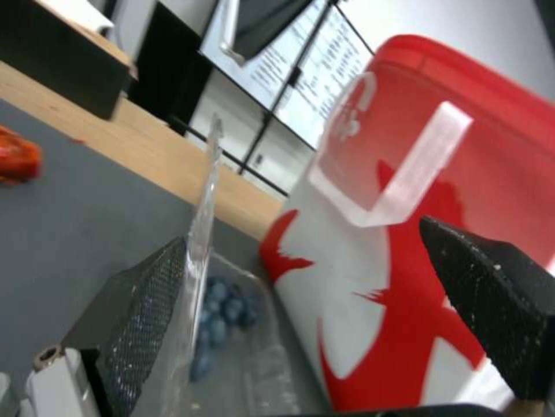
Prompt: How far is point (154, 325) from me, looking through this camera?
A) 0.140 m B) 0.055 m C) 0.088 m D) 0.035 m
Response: C) 0.088 m

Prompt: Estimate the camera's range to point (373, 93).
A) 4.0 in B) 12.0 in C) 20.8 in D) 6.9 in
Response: B) 12.0 in

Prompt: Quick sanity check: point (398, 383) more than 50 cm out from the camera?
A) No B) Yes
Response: A) No

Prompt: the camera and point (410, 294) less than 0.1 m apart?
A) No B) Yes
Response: A) No

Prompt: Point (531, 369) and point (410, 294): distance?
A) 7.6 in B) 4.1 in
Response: A) 7.6 in

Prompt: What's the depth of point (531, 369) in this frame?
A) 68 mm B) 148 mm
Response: A) 68 mm

